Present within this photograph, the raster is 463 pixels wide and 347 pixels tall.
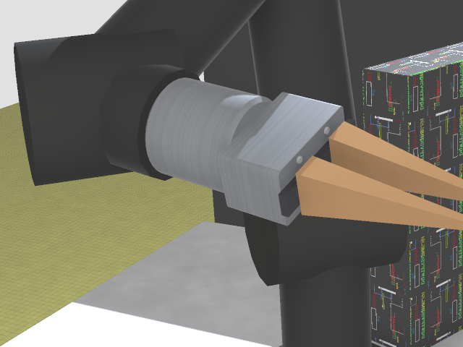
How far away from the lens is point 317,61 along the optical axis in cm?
84.1

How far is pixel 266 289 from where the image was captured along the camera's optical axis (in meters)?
1.189

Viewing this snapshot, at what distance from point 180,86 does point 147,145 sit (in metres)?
0.047

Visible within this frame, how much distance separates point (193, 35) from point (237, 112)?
128mm

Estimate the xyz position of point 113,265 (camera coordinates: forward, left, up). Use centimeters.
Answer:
(373.5, 43.7, -34.3)

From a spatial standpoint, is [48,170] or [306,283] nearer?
[48,170]

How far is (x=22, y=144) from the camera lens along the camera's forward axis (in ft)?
17.787

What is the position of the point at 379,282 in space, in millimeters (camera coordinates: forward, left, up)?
(1019, -150, -110)

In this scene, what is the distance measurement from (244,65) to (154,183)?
3.294 metres

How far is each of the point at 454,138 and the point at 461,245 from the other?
117 millimetres

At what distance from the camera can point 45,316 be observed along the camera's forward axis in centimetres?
335.2

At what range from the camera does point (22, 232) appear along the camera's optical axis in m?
4.135

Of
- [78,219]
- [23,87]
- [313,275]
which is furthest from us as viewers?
[78,219]

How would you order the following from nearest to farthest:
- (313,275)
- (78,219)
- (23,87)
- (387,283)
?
1. (23,87)
2. (313,275)
3. (387,283)
4. (78,219)

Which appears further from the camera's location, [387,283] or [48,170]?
[387,283]

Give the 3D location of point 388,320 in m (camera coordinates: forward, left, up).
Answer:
(1.023, -0.159, -0.150)

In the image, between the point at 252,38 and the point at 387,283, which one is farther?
the point at 387,283

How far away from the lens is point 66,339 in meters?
1.098

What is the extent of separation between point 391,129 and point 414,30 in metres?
0.307

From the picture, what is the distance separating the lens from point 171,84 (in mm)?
695

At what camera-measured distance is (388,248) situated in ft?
2.801

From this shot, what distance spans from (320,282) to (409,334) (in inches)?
7.51

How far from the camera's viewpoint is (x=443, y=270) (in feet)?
3.336
